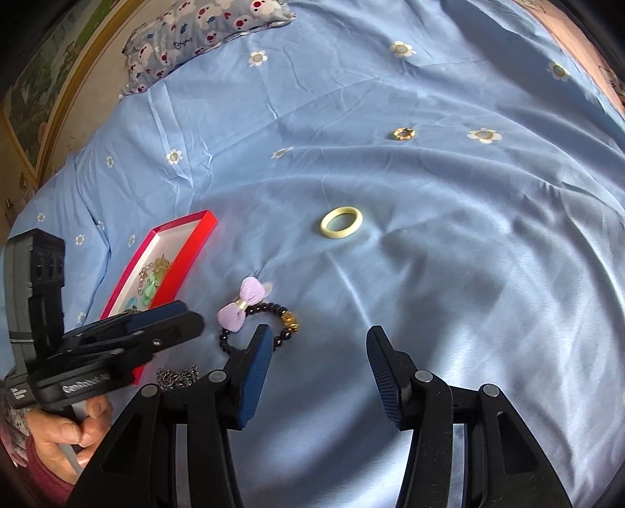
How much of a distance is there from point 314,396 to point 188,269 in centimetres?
26.9

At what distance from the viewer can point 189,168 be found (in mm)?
501

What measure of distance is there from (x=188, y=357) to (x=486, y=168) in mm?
321

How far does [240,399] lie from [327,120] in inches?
17.46

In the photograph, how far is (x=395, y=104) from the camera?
0.327m

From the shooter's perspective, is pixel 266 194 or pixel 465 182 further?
pixel 266 194

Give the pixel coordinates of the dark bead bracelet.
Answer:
[275,309]

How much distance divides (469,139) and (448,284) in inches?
8.28

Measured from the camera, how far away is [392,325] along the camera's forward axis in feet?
0.431

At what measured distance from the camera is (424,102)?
304mm

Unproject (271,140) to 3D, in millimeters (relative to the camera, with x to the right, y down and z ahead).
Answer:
(-95, -263, 439)

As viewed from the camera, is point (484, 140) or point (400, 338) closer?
point (400, 338)

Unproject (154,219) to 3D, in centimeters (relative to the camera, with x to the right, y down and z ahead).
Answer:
(-46.9, -13.9, 56.4)

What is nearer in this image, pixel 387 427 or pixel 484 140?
pixel 387 427

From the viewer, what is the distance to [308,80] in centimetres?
38.8

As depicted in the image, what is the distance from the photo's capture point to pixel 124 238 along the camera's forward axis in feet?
2.100

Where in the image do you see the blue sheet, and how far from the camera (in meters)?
(449,273), 0.130 meters

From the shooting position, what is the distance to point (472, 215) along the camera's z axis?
0.152 meters

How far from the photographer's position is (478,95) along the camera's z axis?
10.34 inches
